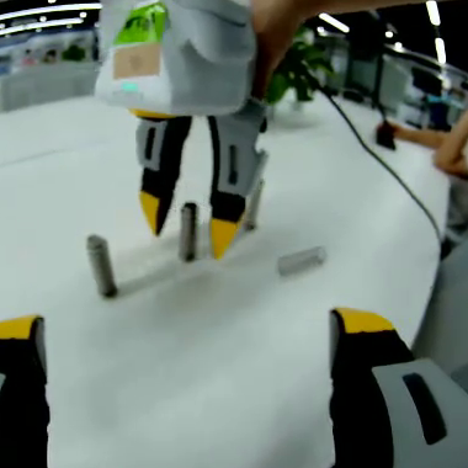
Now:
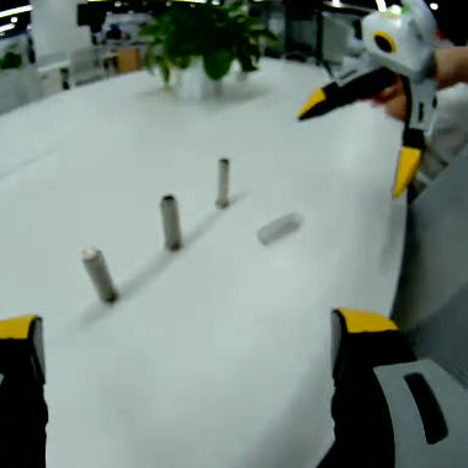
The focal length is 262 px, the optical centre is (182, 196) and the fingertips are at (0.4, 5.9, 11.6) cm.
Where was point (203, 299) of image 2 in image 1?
[205, 317]
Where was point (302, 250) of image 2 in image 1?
[322, 287]
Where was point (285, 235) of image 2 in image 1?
[307, 269]
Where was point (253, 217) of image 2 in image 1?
[276, 245]
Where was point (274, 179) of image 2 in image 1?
[307, 211]
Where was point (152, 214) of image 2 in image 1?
[172, 220]
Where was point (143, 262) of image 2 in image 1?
[152, 266]
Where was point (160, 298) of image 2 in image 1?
[161, 305]
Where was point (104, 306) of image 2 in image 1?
[103, 299]
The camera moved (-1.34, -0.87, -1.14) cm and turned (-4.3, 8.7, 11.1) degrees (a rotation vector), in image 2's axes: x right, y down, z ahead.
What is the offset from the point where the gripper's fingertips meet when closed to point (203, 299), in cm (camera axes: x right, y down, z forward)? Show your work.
Same point in image 1: (205, 317)
Lens distortion: too large to triangulate
Depth by eye ~ 20.2 cm
Right of the camera ~ 1.7 cm
Down from the camera ~ 8.5 cm
Offset = (right, down, depth) - fingertips = (1.7, 8.5, 20.2) - (0.4, 5.9, 11.6) = (1.3, 2.6, 8.6) cm
Between the fingers? no
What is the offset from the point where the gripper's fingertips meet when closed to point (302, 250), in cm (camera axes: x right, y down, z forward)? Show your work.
Same point in image 1: (322, 287)
Lens distortion: too large to triangulate
Depth by eye ~ 23.6 cm
Right of the camera ~ 11.8 cm
Down from the camera ~ 5.4 cm
Offset = (right, down, depth) - fingertips = (11.8, 5.4, 23.6) - (0.4, 5.9, 11.6) = (11.4, -0.5, 12.0) cm
Between the fingers? no
